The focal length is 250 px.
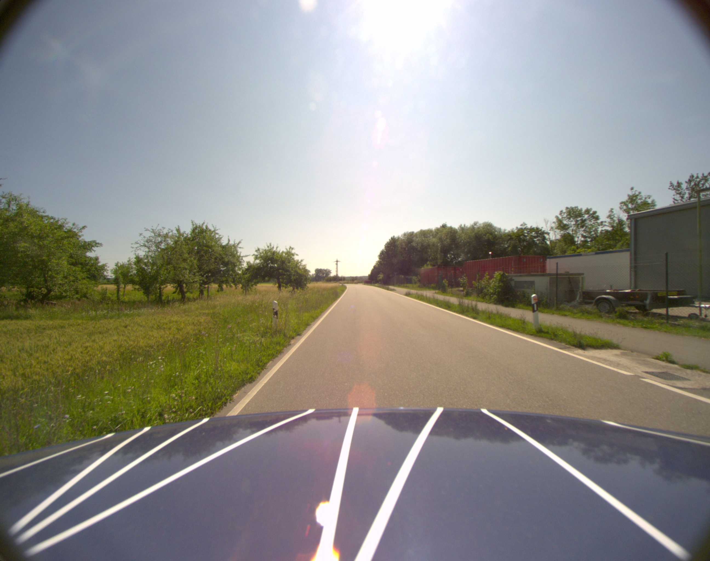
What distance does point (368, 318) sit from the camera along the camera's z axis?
10907 millimetres

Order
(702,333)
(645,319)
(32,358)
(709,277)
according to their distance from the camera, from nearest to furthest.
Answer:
(32,358)
(702,333)
(645,319)
(709,277)

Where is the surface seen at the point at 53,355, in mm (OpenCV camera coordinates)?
(-5247, 1256, 4324)

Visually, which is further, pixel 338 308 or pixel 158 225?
pixel 158 225

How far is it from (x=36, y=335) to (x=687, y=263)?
25522 millimetres

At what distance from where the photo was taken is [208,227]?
2719 centimetres

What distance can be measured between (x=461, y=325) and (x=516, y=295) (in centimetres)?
609

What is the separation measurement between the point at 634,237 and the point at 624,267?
324cm

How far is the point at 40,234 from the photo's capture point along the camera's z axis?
13313 millimetres

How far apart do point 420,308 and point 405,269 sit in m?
55.0

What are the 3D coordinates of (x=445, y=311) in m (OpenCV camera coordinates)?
(4.53, 1.44, 12.68)

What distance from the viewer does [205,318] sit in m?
8.63

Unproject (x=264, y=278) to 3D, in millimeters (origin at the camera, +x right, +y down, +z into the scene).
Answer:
(-8741, -495, 23664)

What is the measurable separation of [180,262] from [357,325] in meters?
17.0

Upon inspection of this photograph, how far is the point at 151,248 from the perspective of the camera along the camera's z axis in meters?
18.9

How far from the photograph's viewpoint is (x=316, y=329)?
30.1 feet

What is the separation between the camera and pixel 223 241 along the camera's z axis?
25.3m

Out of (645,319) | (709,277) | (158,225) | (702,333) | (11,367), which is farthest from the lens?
(158,225)

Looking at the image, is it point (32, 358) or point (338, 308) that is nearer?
point (32, 358)

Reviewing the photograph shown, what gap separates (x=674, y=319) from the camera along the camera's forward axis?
27.3ft

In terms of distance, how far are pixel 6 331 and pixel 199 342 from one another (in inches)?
282

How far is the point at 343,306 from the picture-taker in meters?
16.5
